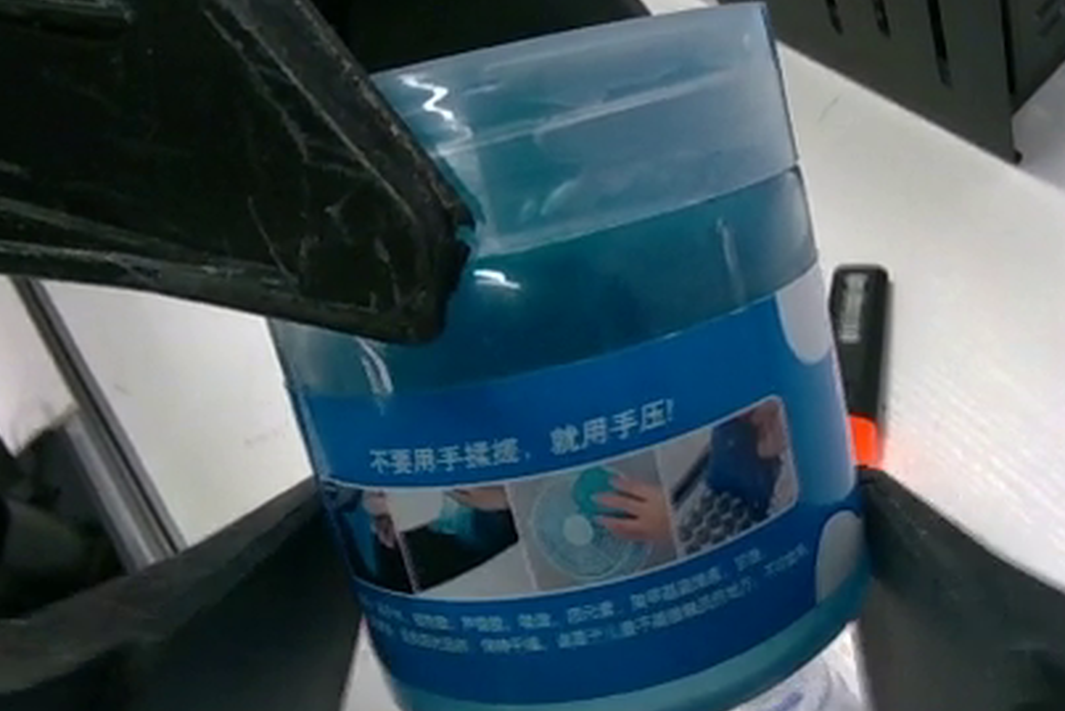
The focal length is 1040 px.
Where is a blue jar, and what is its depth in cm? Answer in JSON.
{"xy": [572, 392], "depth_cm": 9.6}
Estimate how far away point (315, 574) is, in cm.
11.2
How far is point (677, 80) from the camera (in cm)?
10.0
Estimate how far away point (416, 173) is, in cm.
8.9
